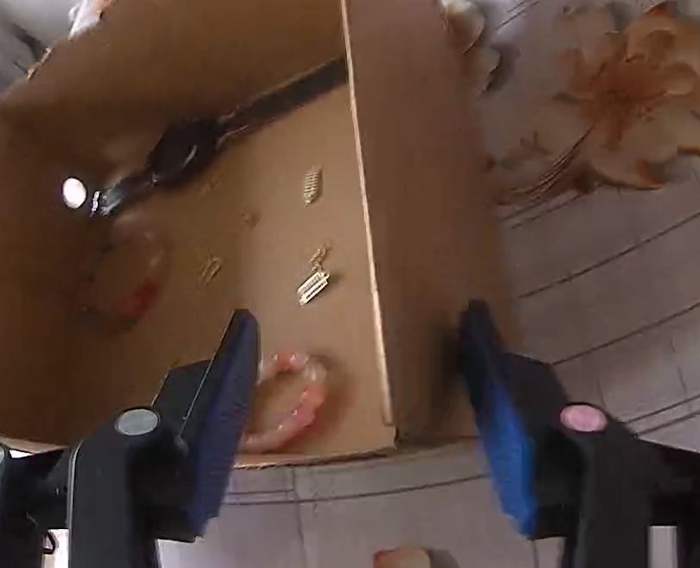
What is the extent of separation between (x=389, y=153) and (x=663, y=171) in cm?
11.3

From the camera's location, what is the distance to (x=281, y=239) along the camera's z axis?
26.6 cm

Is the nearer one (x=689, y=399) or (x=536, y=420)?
(x=536, y=420)

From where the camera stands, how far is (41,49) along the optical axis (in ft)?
5.265

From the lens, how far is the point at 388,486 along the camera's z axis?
0.677 feet

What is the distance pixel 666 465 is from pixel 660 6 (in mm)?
193

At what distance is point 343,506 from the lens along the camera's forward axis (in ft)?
0.702

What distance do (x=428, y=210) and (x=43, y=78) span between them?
275mm

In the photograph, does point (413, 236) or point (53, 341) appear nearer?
point (413, 236)

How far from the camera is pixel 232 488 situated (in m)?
0.244

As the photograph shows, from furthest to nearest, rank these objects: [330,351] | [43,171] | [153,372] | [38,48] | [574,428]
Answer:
[38,48], [43,171], [153,372], [330,351], [574,428]

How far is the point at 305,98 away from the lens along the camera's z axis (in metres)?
0.284

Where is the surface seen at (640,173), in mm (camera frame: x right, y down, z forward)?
(108, -37, 173)

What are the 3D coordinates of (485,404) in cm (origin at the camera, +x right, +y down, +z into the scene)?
(2.5, 2.3, 9.7)

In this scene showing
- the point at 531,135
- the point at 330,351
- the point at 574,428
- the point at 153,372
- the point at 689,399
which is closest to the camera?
the point at 574,428

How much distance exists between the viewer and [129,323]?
31.2cm

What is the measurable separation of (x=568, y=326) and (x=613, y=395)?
0.032m

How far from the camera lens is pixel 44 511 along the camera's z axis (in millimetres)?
70

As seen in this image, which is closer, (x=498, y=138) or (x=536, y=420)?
(x=536, y=420)

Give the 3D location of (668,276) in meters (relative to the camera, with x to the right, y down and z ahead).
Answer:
(0.110, 0.001, 0.161)

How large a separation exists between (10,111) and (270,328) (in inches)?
9.44

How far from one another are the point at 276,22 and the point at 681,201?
0.213m

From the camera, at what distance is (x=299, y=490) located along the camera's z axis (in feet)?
0.741
